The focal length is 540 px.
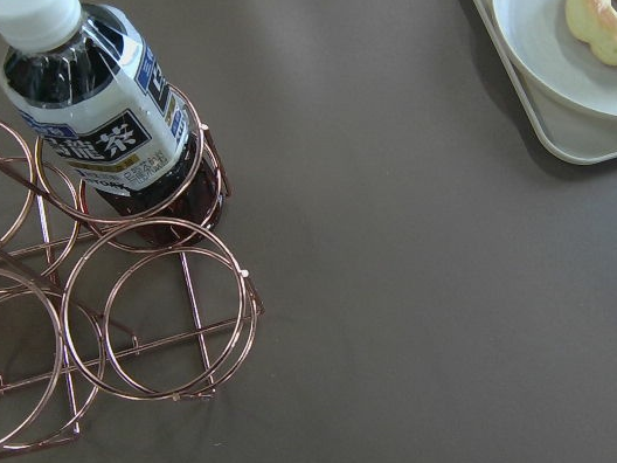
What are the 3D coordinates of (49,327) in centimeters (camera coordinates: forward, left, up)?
(36.8, 17.2, -6.4)

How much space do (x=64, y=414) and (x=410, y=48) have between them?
0.366 m

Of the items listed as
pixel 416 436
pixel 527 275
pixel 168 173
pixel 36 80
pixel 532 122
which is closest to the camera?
pixel 36 80

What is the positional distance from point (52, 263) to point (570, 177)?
0.380 m

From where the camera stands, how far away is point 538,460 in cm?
34.6

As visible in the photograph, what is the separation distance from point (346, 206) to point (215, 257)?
10.1 cm

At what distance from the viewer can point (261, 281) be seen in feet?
1.244

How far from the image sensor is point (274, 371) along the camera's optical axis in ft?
1.186

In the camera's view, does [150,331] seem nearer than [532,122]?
Yes

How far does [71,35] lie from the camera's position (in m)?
0.203

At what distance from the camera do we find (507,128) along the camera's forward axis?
0.416m

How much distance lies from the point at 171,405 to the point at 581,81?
1.273 feet

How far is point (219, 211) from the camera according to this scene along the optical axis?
1.252ft

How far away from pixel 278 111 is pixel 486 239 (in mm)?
183

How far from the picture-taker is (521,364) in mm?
364

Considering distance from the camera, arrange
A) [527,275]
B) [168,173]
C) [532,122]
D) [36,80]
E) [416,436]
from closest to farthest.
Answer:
[36,80], [168,173], [416,436], [527,275], [532,122]

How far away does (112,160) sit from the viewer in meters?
0.249

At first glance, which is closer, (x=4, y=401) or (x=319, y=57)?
(x=4, y=401)

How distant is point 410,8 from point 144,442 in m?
0.384

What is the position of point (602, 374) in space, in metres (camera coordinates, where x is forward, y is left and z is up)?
(0.362, -0.197, -0.096)

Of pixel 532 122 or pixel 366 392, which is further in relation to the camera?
pixel 532 122

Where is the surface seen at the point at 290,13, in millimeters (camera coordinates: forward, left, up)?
(445, 15, 180)

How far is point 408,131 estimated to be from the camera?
41.4 cm
